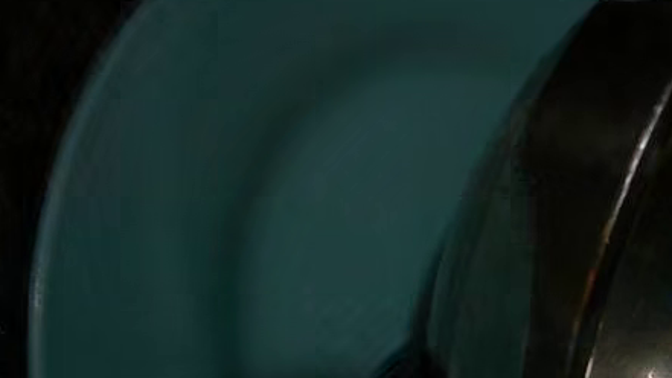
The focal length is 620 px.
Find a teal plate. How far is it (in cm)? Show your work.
Location: (285, 118)
Endpoints: (57, 165), (407, 327)
Apparent span = √((407 − 57)² + (327 − 165)²) = 386 px
Physical span ≈ 6.9 cm
Distance from the camera = focal length × physical span ÷ apparent span = 620 × 6.9 ÷ 386 = 11.1 cm
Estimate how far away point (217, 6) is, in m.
0.107
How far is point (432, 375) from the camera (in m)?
0.085
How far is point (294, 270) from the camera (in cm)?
11.7
